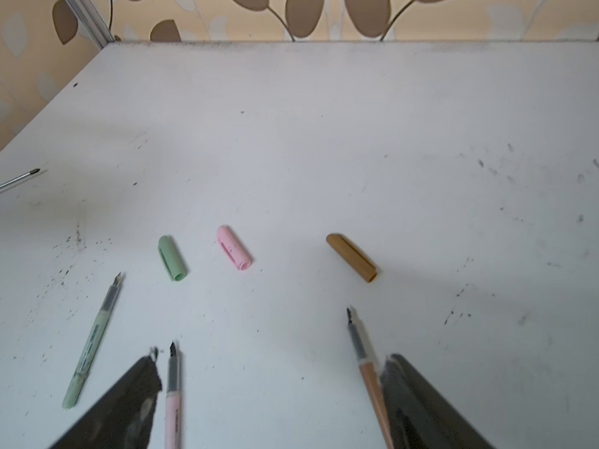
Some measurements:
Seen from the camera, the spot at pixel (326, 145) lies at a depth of 0.376 m.
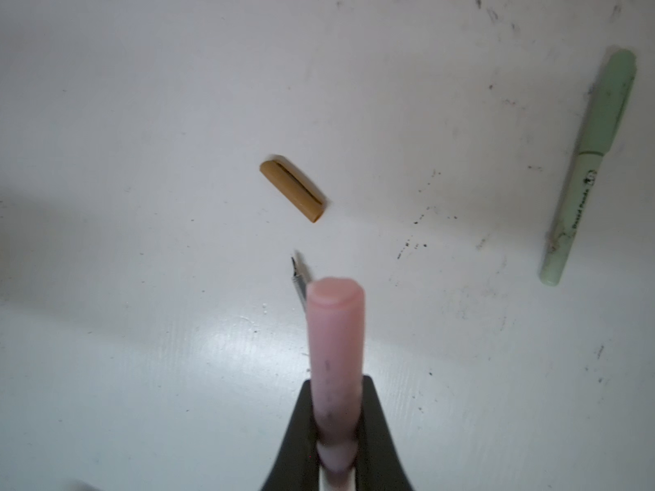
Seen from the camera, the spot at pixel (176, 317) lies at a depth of 0.243 m.
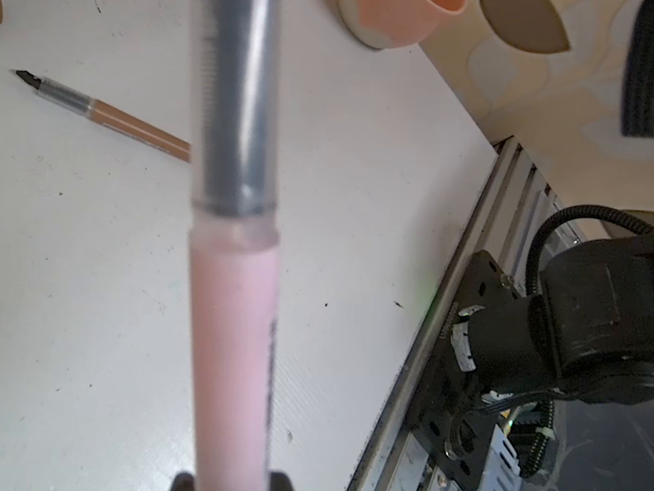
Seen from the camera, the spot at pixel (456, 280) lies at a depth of 0.452 m.
